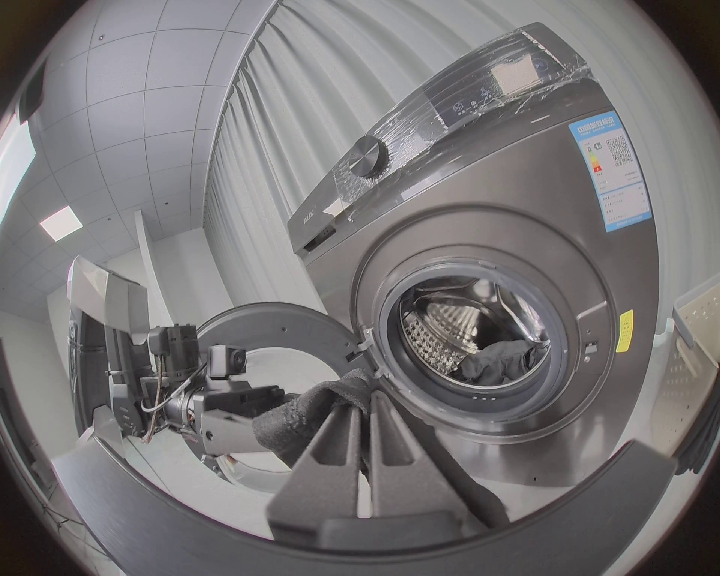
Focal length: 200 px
> Can you tell me whether the point at (283,333) or the point at (337,123) is closer to the camera?
The point at (283,333).
> Is it more than 100 cm from the camera to the point at (234,227)? Yes or no?
Yes.
> How much farther off is the point at (275,126) than the point at (499,157)? Measure in centimeters.
91.9 cm.
> the point at (495,378) further than 17 cm from cam
Yes or no?
Yes.
